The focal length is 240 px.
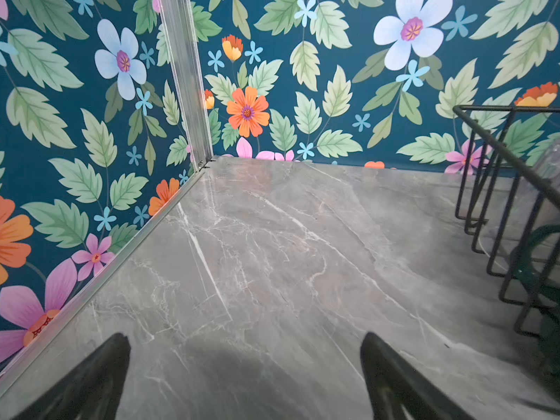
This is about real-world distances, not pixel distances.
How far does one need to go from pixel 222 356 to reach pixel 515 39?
0.479 metres

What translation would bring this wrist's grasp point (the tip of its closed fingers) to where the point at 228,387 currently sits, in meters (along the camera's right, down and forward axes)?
(-0.025, 0.070, 0.072)

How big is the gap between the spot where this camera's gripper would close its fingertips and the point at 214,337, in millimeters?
119

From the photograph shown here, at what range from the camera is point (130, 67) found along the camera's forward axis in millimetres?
299

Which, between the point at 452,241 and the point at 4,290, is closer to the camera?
the point at 4,290

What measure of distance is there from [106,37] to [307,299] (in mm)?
367

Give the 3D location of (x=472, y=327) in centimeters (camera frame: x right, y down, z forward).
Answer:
(15.2, 8.9, 21.1)

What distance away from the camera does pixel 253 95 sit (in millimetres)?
427

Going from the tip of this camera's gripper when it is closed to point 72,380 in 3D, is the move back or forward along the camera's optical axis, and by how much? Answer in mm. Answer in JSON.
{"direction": "back", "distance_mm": 33}

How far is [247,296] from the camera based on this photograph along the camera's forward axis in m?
0.225

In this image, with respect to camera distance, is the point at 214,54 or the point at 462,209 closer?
the point at 462,209

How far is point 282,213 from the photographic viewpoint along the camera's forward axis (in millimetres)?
327

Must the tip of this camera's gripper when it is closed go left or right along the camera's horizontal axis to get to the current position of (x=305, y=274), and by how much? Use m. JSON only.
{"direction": "right", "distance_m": 0.037}

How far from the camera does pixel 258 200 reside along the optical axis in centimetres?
35.0

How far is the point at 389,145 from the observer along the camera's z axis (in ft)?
1.393

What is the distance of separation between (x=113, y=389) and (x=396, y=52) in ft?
1.482

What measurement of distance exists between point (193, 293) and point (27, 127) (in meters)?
0.224

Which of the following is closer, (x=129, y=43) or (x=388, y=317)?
(x=388, y=317)

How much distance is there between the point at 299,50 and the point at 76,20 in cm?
29.5

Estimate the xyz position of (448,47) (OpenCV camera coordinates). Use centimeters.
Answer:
(22.1, -20.4, 35.0)

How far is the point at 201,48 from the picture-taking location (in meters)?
0.404

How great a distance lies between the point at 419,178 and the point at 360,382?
313 mm

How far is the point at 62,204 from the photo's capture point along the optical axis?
236 millimetres

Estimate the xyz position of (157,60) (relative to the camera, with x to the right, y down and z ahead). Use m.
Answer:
(-0.192, -0.217, 0.343)

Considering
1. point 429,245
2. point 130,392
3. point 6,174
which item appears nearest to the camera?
point 130,392

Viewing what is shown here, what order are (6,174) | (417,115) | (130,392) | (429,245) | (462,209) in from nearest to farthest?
(130,392)
(6,174)
(429,245)
(462,209)
(417,115)

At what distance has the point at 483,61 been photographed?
0.352 meters
